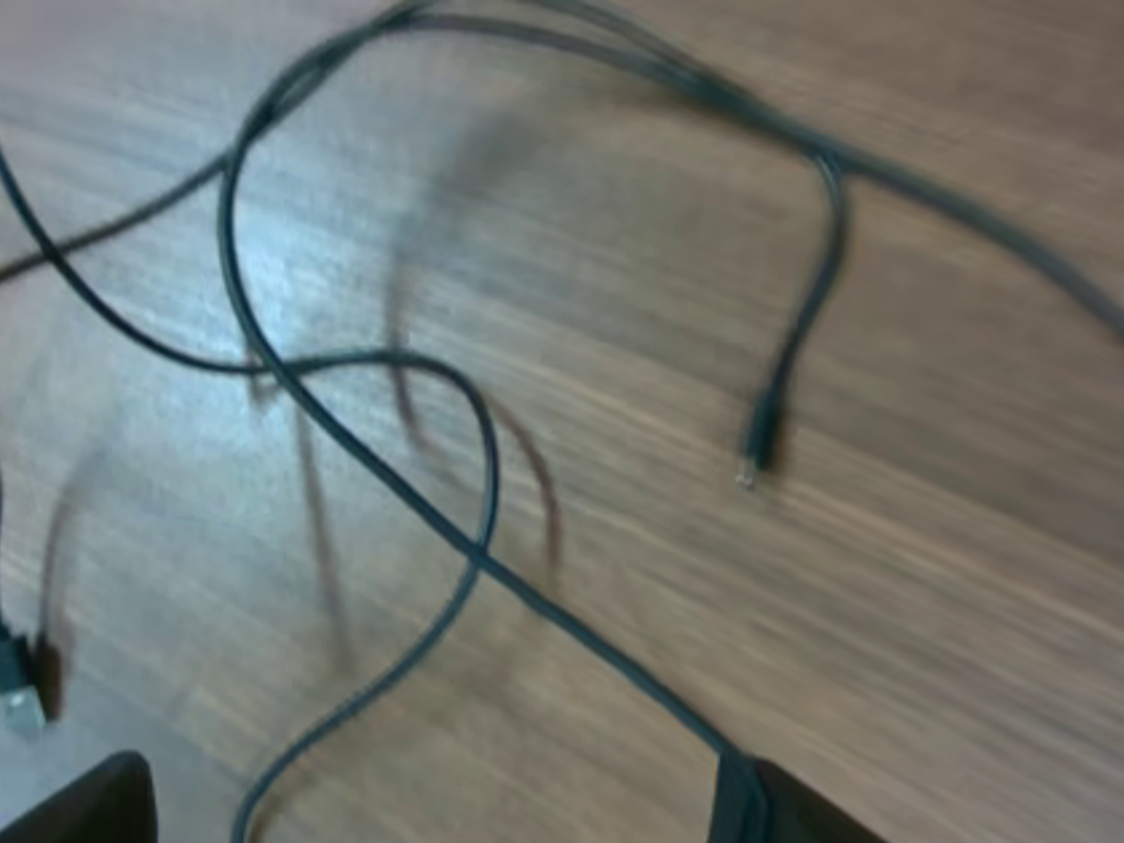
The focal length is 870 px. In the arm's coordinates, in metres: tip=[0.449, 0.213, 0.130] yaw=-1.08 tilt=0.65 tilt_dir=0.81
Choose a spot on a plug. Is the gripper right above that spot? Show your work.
Plug: at (6, 654)
Where the gripper would land: (567, 709)
Error right in the picture ~ -0.172 m
Error up in the picture ~ 0.011 m
Picture right, in the arm's axes = (cos(yaw), sin(yaw)) = (cos(-1.08), sin(-1.08)) = (0.471, -0.882)
Picture up, in the arm's axes = (-sin(yaw), cos(yaw)) = (0.882, 0.471)
Move = error right * picture right + error up * picture up = -0.172 * (0.471, -0.882) + 0.011 * (0.882, 0.471) = (-0.071, 0.157) m
Target = tip + move = (0.449, 0.213) + (-0.071, 0.157) = (0.378, 0.370) m
Distance to move = sqrt((-0.071)**2 + 0.157**2) = 0.172 m
Lined up (within 0.02 m)? 0.172 >= 0.02, so no
